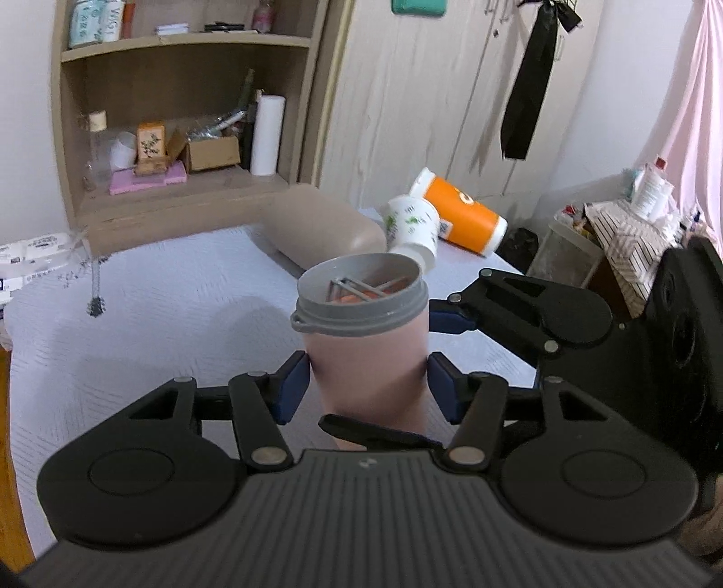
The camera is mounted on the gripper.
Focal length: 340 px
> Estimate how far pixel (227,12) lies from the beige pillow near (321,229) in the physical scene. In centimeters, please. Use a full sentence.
Taking depth into account, the beige pillow near (321,229) and pixel (227,12) are 71.9 centimetres apart.
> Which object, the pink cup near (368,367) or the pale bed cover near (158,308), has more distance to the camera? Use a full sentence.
Between the pink cup near (368,367) and the pale bed cover near (158,308), the one lying at greater depth is the pale bed cover.
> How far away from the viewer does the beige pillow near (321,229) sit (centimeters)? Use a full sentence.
The beige pillow near (321,229) is at a depth of 29.3 centimetres.
